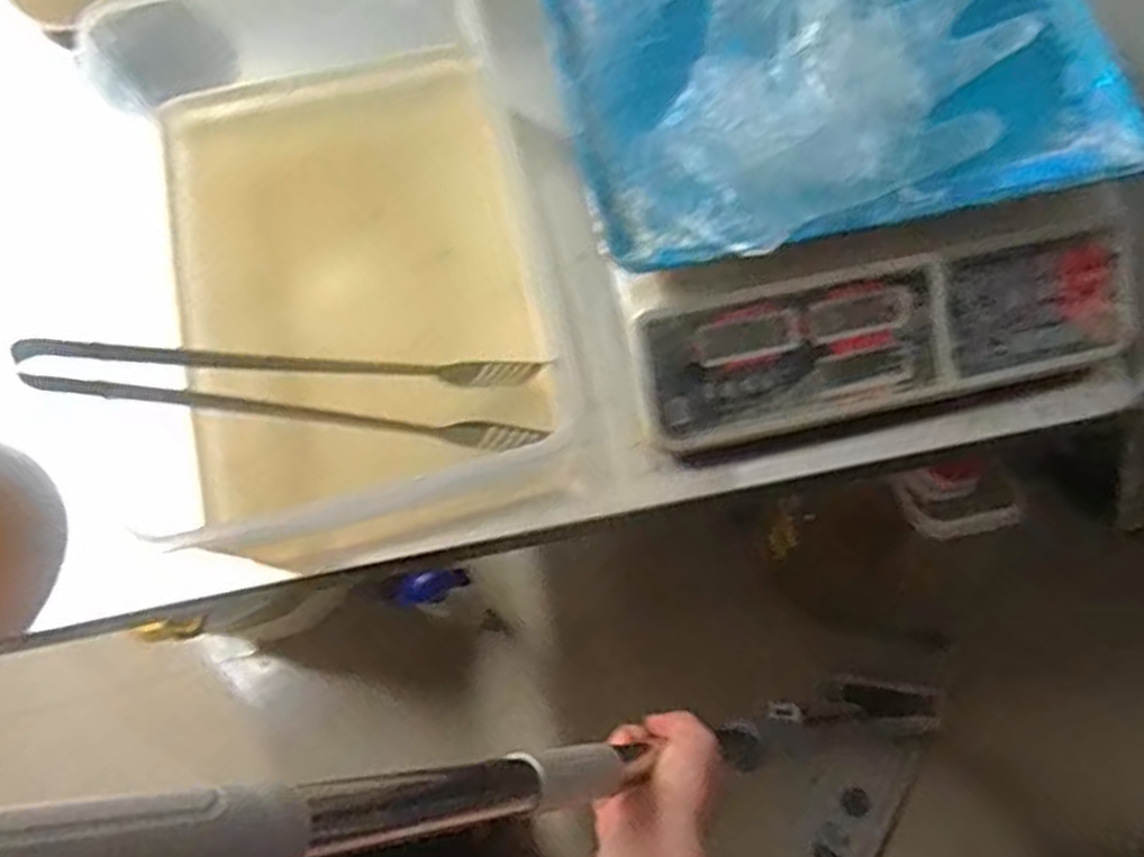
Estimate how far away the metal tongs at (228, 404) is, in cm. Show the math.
Endpoints: (10, 356), (533, 380)
Real size ~ 29.9 cm
Size in the image = sqrt((533 - 10)**2 + (380 - 356)**2) = 524 px
Focal length ~ 860 px
Depth = focal length * real size / size in the image = 860 * 29.9 / 524 = 49.1 cm
